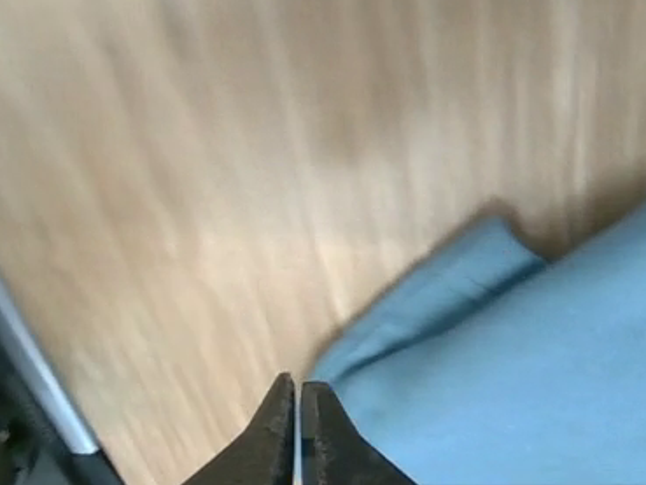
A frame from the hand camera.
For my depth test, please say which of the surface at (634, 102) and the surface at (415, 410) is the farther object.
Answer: surface at (415, 410)
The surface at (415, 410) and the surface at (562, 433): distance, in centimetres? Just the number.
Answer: 5.0
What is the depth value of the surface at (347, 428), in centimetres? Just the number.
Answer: 11.3
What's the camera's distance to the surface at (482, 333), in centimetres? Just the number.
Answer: 19.7
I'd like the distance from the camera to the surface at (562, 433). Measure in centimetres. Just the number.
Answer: 21.8
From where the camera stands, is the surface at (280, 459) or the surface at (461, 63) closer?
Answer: surface at (280, 459)
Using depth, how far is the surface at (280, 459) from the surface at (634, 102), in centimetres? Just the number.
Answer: 11.9
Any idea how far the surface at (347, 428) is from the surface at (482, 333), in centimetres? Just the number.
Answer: 9.5
